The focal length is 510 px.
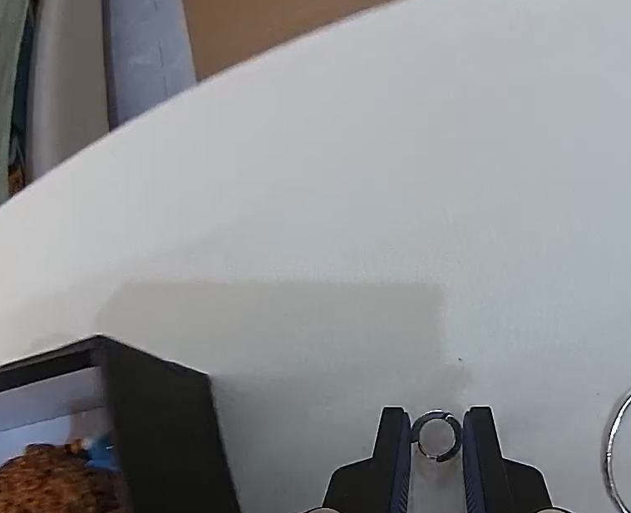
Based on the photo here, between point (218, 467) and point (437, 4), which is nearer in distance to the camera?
point (218, 467)

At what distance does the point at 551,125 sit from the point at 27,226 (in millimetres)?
195

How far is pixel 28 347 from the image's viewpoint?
16.2 centimetres

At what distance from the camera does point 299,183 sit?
161 millimetres

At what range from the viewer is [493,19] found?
0.169 m

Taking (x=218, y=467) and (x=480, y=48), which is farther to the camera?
(x=480, y=48)

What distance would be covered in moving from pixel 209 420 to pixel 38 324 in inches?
3.13

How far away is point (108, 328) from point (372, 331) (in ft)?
0.285

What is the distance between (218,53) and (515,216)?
0.748 metres

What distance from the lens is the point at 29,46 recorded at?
18.91 inches

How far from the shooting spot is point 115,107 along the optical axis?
31.06 inches

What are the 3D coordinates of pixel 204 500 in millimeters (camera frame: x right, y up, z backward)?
(-29, -57, -111)

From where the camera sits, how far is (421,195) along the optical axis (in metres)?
0.152

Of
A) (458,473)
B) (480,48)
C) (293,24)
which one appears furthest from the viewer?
(293,24)

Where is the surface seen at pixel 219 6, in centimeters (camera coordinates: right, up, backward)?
(-19.1, 44.0, -82.6)

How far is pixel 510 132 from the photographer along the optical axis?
15.3 cm

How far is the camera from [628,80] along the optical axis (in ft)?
0.495

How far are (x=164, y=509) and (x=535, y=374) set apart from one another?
101 millimetres

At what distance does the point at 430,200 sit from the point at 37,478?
135 millimetres

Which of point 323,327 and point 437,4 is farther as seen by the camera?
point 437,4

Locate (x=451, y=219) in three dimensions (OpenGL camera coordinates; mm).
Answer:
(40, 11, -147)

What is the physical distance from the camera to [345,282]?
0.484 feet

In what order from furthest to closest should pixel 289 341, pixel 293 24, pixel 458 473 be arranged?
1. pixel 293 24
2. pixel 289 341
3. pixel 458 473
